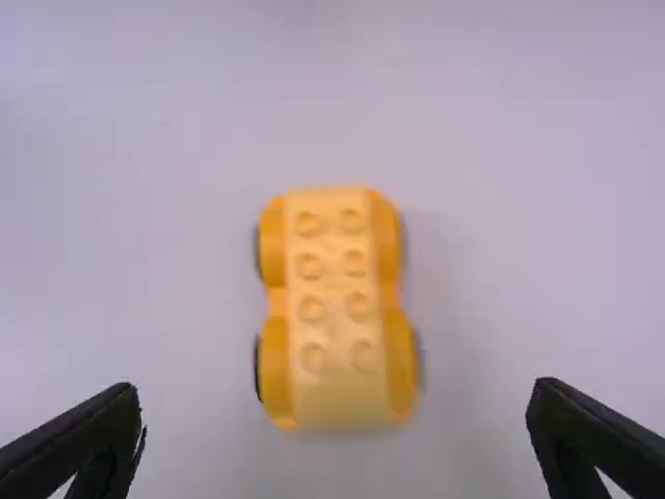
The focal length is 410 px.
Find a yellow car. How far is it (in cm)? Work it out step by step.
Pixel: (341, 313)
Endpoints: (338, 186), (338, 430)
Size in the image = 430 − 186 = 244 px
True size ≈ 8.8 cm
Depth = focal length × true size ÷ size in the image = 410 × 8.8 ÷ 244 = 14.8 cm
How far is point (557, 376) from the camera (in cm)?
16.7
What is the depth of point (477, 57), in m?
0.224
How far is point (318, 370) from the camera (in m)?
0.135
